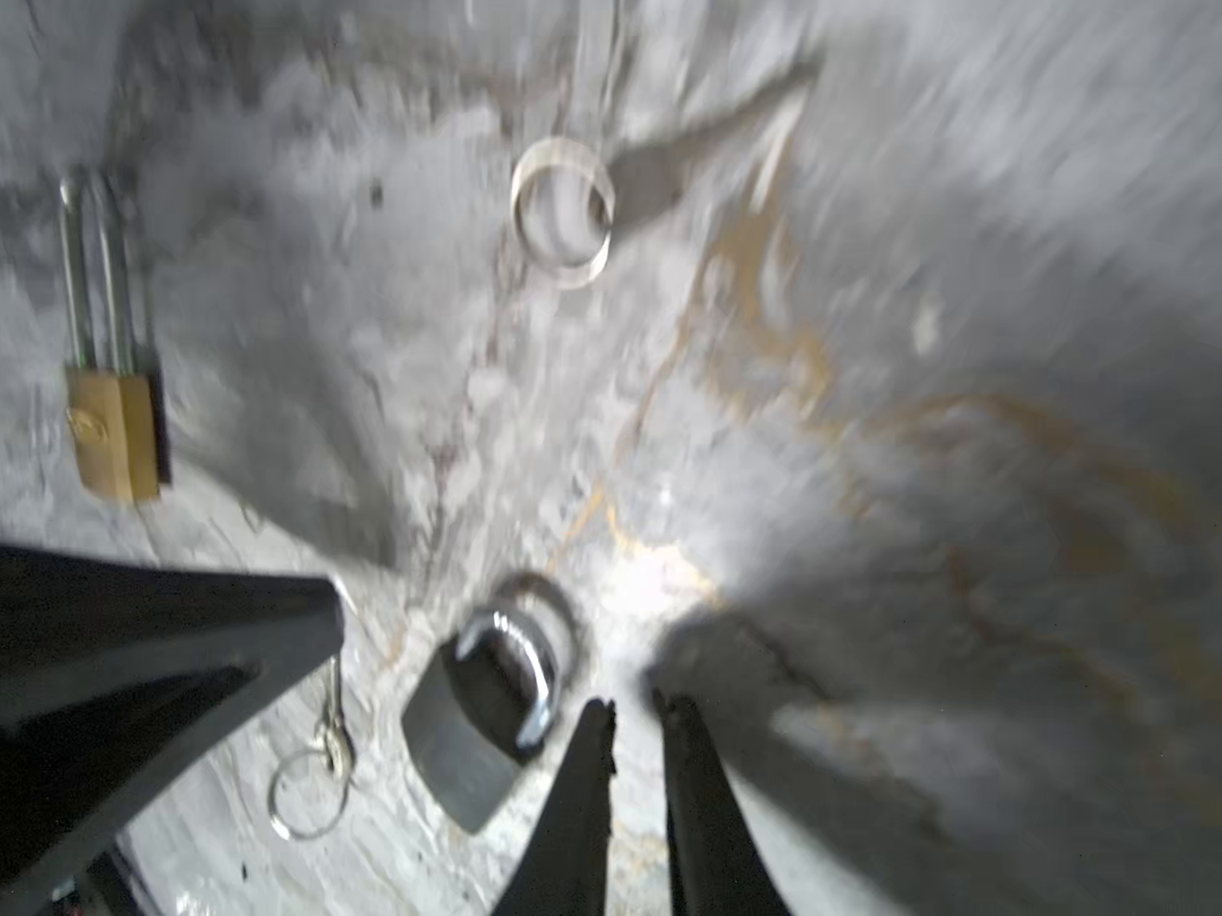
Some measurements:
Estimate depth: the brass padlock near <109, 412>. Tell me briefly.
Depth: 195 mm.
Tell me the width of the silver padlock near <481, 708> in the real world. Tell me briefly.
Something like 30 mm.
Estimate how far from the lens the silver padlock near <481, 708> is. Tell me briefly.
Roughly 115 mm.
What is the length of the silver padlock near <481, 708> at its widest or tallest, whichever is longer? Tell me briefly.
Around 44 mm, longest side.
